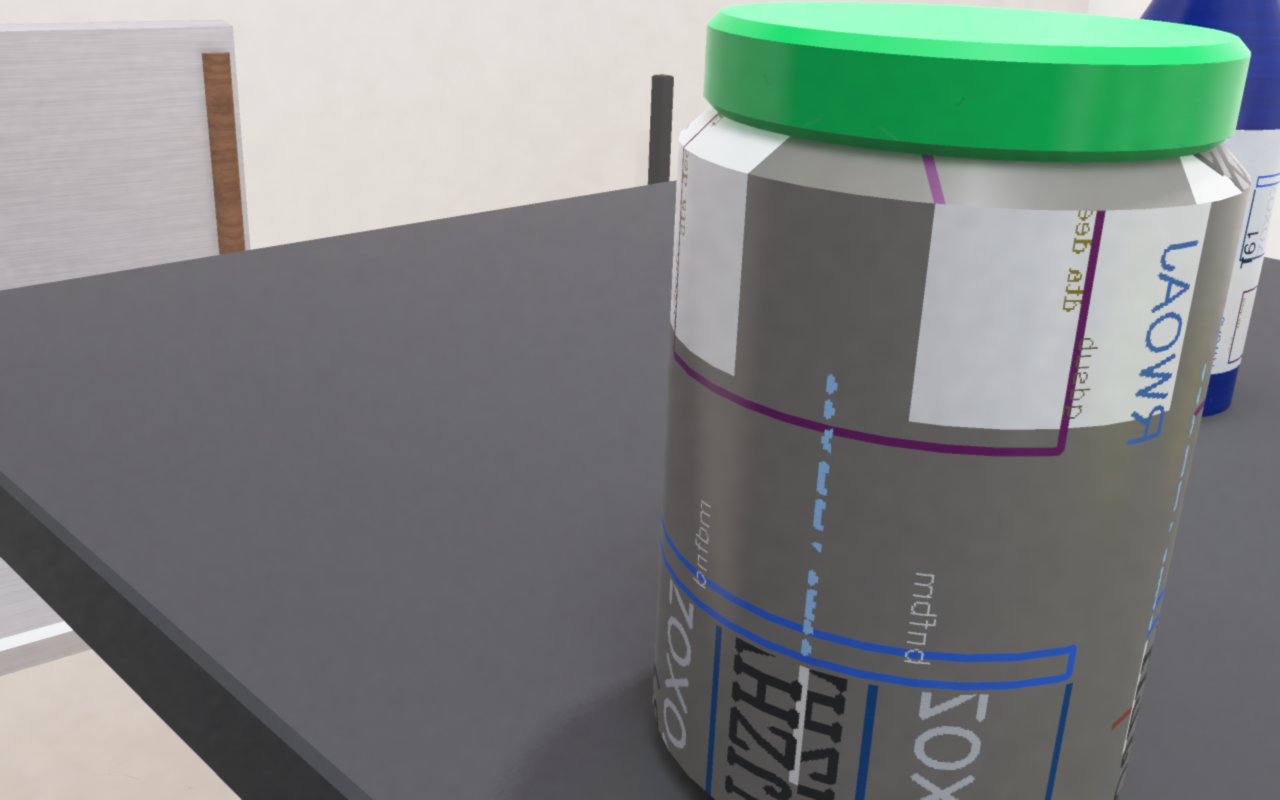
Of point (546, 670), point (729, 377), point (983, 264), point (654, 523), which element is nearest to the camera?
point (983, 264)

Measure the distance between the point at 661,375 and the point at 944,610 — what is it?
25.1 centimetres

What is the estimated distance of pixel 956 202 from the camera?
0.163 metres

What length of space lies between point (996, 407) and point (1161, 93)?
0.046 meters

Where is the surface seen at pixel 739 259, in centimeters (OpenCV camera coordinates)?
(1.4, -2.0, 18.2)

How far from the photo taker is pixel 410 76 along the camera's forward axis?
2703 millimetres

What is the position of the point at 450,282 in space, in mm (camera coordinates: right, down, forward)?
(-79, -49, 524)

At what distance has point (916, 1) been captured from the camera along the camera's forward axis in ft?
11.765

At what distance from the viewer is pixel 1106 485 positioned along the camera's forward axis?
7.08 inches

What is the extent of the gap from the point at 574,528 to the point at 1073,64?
19.2cm

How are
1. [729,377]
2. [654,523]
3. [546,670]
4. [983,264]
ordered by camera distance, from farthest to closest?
[654,523], [546,670], [729,377], [983,264]

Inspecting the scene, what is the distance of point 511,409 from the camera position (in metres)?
0.394

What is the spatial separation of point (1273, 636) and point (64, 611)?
29.2cm

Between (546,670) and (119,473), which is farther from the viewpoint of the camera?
(119,473)

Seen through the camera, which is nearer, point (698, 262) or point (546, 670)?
point (698, 262)

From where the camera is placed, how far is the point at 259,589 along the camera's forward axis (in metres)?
0.286

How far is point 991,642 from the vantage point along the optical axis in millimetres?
185

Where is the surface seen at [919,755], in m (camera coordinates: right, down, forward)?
(0.043, 0.055, 0.193)

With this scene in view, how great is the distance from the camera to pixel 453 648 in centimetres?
26.6

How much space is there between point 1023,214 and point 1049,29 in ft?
0.130

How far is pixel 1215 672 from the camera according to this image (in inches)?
10.55

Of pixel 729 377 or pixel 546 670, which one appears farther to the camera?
pixel 546 670

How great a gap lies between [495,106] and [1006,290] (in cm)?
279.2
